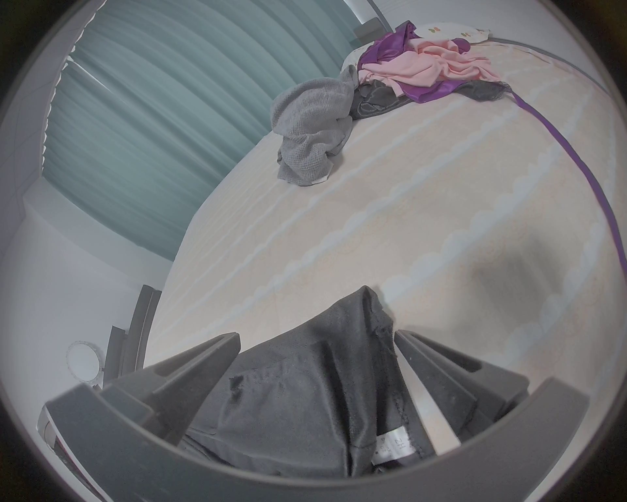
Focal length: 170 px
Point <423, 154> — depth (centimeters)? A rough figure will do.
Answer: ~15 cm
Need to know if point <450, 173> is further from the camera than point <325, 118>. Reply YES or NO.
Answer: NO
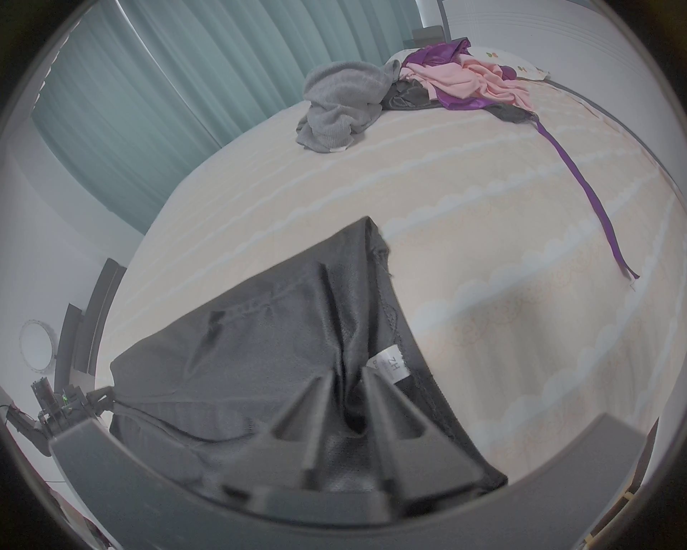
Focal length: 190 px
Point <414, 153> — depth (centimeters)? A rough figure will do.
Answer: ~19 cm
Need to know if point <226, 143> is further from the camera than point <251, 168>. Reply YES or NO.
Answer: YES
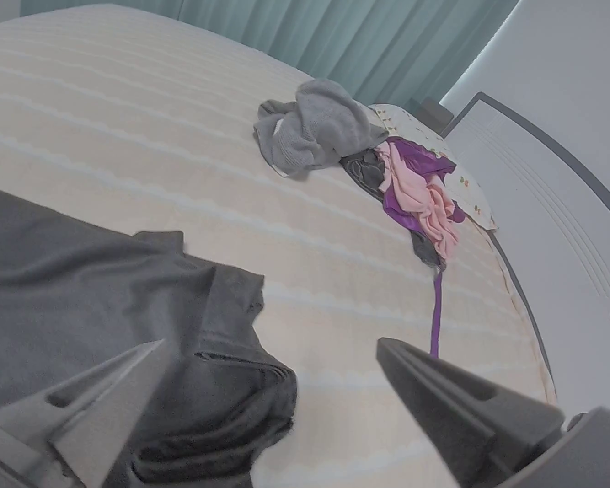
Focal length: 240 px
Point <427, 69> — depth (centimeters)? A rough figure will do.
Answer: ~119 cm
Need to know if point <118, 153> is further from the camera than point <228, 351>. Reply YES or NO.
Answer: YES
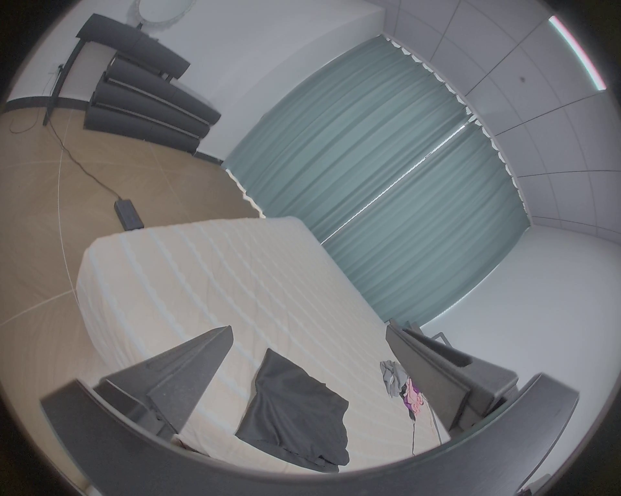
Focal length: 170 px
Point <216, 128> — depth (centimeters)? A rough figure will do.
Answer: ~144 cm
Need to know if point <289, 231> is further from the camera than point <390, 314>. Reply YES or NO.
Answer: NO
